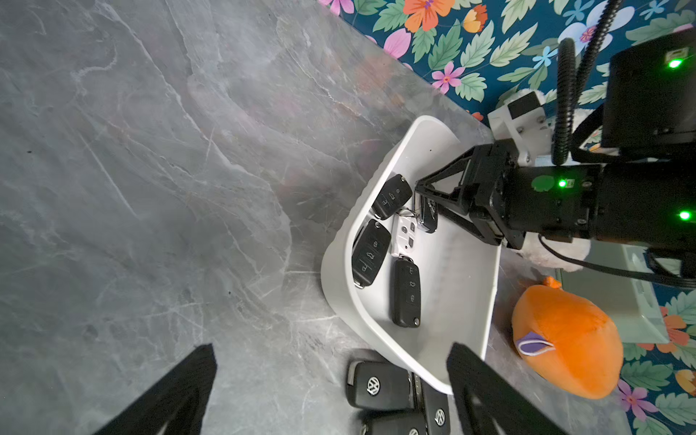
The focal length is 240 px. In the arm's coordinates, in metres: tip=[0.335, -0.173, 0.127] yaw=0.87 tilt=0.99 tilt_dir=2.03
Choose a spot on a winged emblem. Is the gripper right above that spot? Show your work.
Winged emblem: pixel (429, 216)
Spot straight below the gripper: (259, 344)
Offset right in the image ≈ 0.179 m
Offset up in the image ≈ 0.126 m
Image right, in the arm's axes = (cos(yaw), sin(yaw)) = (cos(0.87), sin(0.87)) = (0.645, 0.764)
Image up, in the arm's axes = (-sin(yaw), cos(yaw)) = (-0.764, 0.645)
Move = offset right × image right + offset up × image up = 0.179 × (0.645, 0.764) + 0.126 × (-0.764, 0.645) = (0.019, 0.218) m
Goal = tip + move = (0.335, -0.173) + (0.019, 0.218) = (0.354, 0.045) m
Distance to move = √(0.019² + 0.218²) = 0.219 m
Lined up (within 0.02 m)? 0.219 ≥ 0.02, so no
